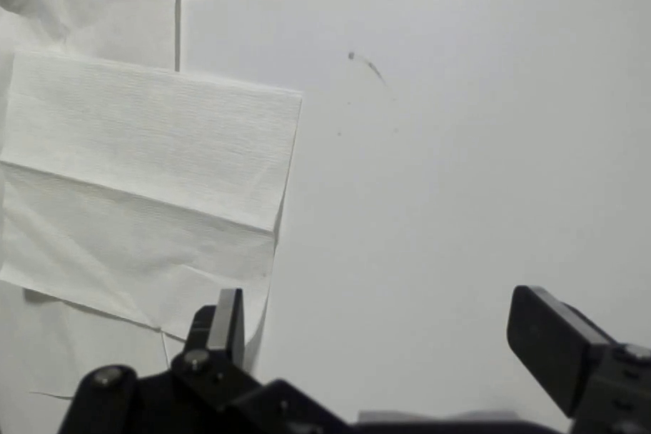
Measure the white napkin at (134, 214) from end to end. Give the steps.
Real size ≈ 15.8 cm
Opposite edges: (118, 315), (159, 70)
Apparent size = √((159 − 118)² + (315 − 70)²) = 248 px
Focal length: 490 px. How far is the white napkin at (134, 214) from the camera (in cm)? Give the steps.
Distance = focal length × real size / apparent size = 490 × 15.8 / 248 = 31.2 cm
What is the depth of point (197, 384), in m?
0.11
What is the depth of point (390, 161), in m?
0.23
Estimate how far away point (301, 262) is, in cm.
26.4
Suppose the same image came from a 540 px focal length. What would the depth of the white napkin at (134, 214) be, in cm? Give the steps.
Distance = focal length × real size / apparent size = 540 × 15.8 / 248 = 34.4 cm
